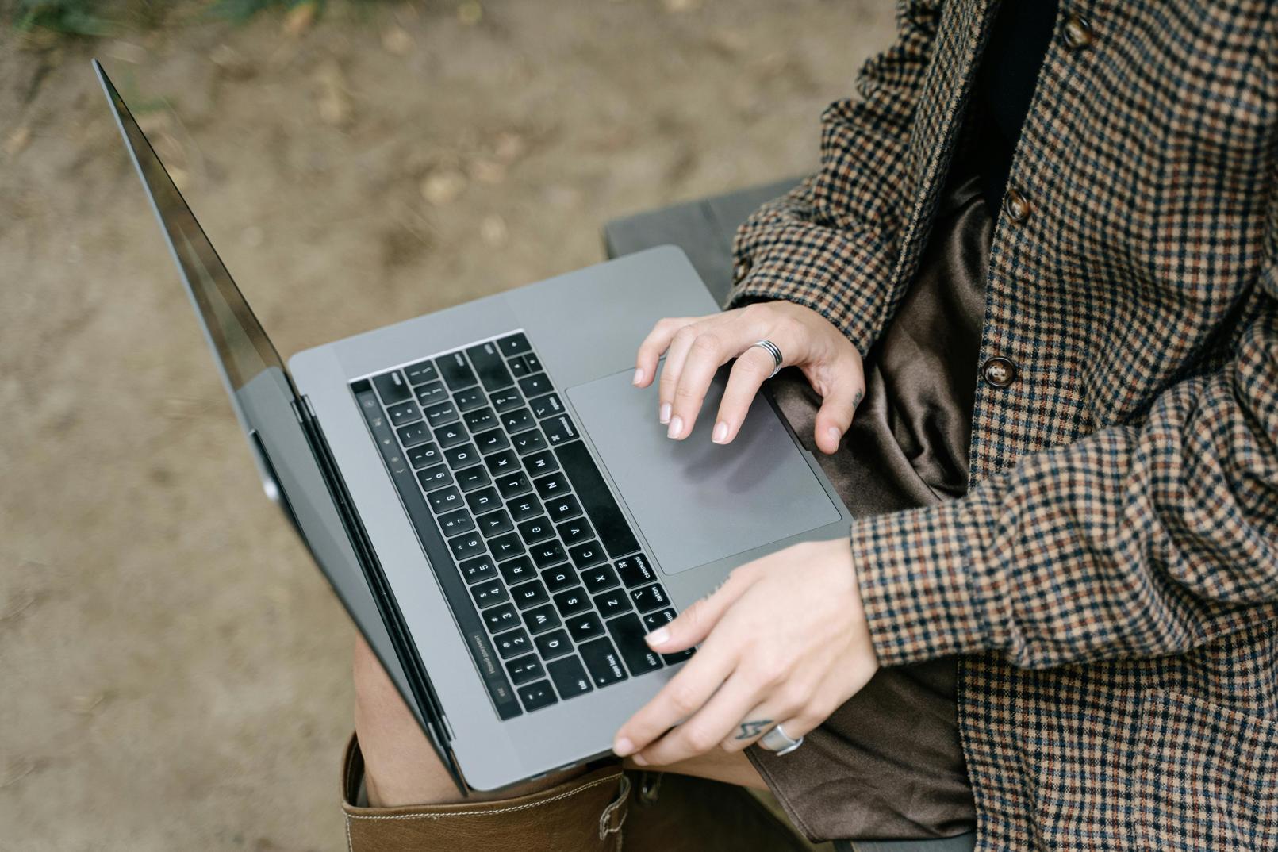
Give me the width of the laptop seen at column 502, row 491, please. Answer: 293mm
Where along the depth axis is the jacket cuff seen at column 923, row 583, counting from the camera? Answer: 902mm
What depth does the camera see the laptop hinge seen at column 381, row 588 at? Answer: 974mm
